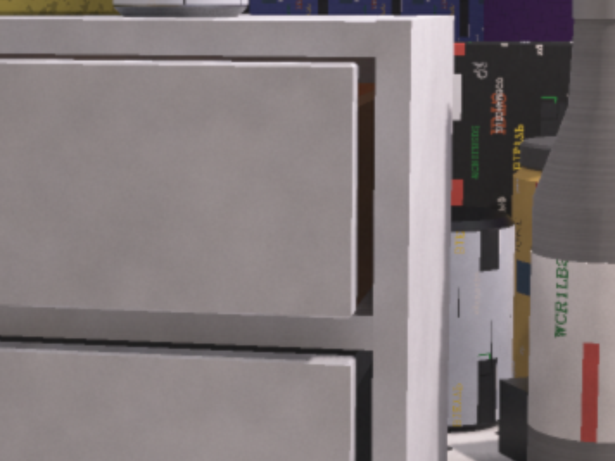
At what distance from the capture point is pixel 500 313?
0.83 meters

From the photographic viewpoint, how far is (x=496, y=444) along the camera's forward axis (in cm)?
81.4

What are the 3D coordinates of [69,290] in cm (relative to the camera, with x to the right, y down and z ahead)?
(-8.3, 2.1, 56.3)

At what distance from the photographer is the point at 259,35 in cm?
55.2

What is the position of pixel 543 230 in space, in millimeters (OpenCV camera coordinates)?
(98, 0, 675)

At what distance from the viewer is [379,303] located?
1.827ft

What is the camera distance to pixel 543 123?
38.70 inches

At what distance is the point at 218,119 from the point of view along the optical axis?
546mm

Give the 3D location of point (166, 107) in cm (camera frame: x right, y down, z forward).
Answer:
(-4.8, -4.2, 54.8)

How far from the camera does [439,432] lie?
69.7cm

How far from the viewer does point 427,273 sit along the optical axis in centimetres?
62.2

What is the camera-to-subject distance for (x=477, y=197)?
3.248 ft

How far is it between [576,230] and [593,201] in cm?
1.4
